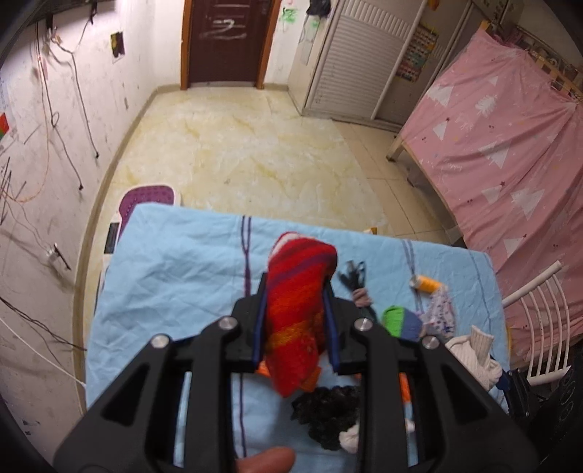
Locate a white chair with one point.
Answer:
(543, 309)

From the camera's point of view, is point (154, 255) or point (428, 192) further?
point (428, 192)

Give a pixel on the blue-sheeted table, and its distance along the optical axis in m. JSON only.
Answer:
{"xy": [171, 262], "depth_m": 0.188}

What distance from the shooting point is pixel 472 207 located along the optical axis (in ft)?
3.59

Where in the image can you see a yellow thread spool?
[426,284]

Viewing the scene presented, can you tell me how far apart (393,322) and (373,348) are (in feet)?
0.50

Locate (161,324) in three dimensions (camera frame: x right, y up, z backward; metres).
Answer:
(-0.115, -0.082, -0.156)

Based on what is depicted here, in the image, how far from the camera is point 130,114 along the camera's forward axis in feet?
4.04

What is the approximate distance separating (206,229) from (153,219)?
64 millimetres

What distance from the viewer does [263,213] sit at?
3.928 ft

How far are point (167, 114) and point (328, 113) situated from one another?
1483 millimetres

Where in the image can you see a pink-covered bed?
[510, 145]

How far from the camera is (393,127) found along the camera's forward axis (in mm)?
2182

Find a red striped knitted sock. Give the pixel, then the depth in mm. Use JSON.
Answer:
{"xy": [297, 312], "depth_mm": 92}

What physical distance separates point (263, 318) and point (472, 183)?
1.57 m

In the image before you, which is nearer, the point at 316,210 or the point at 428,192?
the point at 316,210

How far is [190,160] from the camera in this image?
4.238ft

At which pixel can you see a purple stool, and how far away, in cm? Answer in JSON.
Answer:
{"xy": [149, 196], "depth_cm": 95.9}

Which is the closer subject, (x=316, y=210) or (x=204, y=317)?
(x=204, y=317)

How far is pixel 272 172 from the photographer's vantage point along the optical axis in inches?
54.48

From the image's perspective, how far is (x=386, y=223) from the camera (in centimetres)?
137.3

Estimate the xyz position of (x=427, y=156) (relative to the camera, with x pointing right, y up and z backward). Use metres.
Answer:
(0.986, 0.540, -1.390)

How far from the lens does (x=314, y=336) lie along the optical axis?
9.4 cm
